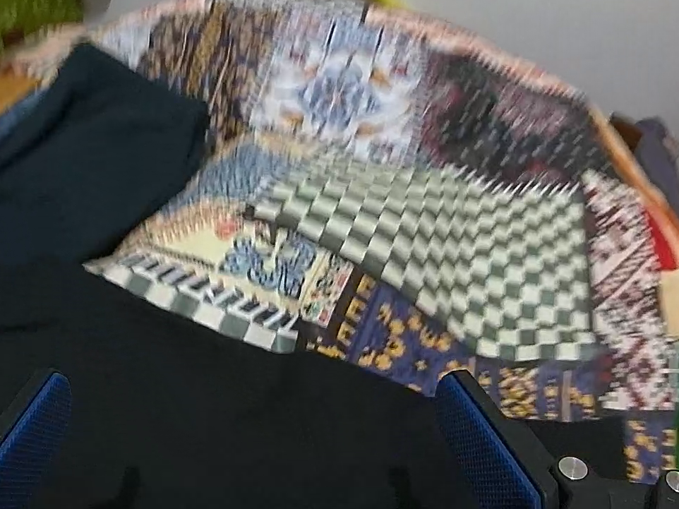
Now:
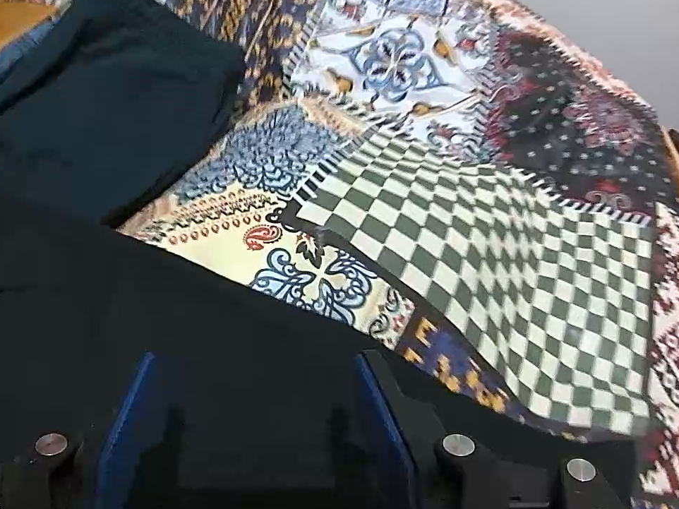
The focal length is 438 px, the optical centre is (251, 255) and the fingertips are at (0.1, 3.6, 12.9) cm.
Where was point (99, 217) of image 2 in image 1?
[99, 240]
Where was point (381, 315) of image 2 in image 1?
[326, 274]
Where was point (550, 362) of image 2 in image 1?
[493, 313]
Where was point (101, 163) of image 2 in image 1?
[96, 201]
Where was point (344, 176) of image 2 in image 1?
[291, 183]
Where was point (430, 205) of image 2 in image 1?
[365, 198]
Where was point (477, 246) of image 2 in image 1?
[410, 224]
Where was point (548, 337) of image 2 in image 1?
[489, 294]
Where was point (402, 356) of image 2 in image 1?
[346, 306]
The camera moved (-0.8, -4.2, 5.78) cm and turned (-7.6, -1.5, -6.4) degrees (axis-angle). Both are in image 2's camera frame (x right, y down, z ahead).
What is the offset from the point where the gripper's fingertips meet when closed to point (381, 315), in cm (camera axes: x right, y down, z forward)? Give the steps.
In image 1: (326, 274)
Lens distortion: small
Without the rotation = (326, 274) rotated by (7.6, 1.5, 6.4) degrees = (339, 225)
Disparity in y = 225 - 315 = -90 px
Pixels from centre = 225 - 255 = -30 px
Depth = (focal length · move down - pixels from centre · move ahead) / disparity = (438 · (-4.2) - (-30) · 5.78) / (-90) = (-1839.6 - (-173.4)) / (-90) = -1666.2 / (-90) = 18.5 cm
Right of the camera ≈ 5.7 cm
Down from the camera ≈ 2.6 cm
Offset = (right, down, depth) - fingertips = (5.7, 2.6, 18.5) - (0.1, 3.6, 12.9) = (5.6, -1.0, 5.6) cm
Would the fingertips close on that exact spot? no
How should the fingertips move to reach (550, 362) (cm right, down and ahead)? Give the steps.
In image 1: (493, 313)
Lens distortion: too large to triangulate
Depth by eye ≈ 21.9 cm
Right of the camera ≈ 18.6 cm
Down from the camera ≈ 6.6 cm
Offset = (right, down, depth) - fingertips = (18.6, 6.6, 21.9) - (0.1, 3.6, 12.9) = (18.5, 3.0, 9.0) cm
Would the fingertips close on that exact spot? no
